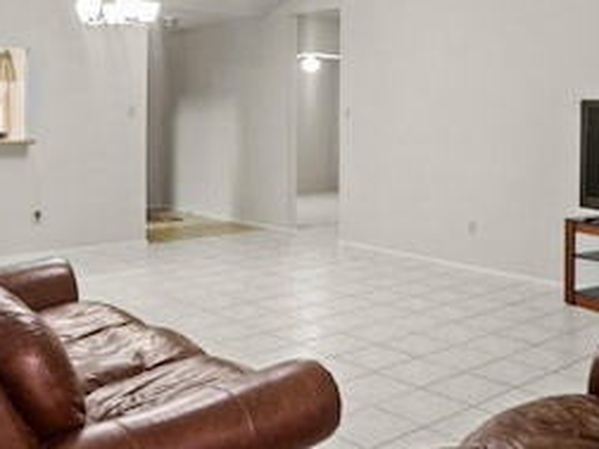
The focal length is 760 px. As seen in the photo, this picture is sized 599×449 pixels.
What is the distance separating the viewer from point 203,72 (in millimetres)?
9731

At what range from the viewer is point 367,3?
7.06 meters

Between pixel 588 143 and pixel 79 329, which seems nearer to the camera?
pixel 79 329

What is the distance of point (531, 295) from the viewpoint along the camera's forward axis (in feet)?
17.8

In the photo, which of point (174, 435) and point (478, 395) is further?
point (478, 395)

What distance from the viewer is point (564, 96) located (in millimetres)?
5359

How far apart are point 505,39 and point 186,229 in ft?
14.9

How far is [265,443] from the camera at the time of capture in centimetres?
205

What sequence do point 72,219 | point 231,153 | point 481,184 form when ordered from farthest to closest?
point 231,153
point 72,219
point 481,184

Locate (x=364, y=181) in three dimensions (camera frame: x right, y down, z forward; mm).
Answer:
(654, -427, 7374)

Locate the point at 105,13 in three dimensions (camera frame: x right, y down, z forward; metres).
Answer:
(-1.37, -1.54, 5.61)

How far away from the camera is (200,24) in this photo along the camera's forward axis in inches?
376

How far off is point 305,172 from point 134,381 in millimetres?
9074

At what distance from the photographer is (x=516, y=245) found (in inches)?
232

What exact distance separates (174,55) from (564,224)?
6533 millimetres

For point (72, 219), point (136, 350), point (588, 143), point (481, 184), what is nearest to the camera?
point (136, 350)

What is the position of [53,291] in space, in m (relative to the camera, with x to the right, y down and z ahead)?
(-1.07, 0.27, 3.71)

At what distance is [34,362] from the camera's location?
1898 mm

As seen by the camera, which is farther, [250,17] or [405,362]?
[250,17]

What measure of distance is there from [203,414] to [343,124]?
585 cm

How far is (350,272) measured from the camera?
6434 mm

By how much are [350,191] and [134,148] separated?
227 centimetres

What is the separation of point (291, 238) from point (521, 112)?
3.23m
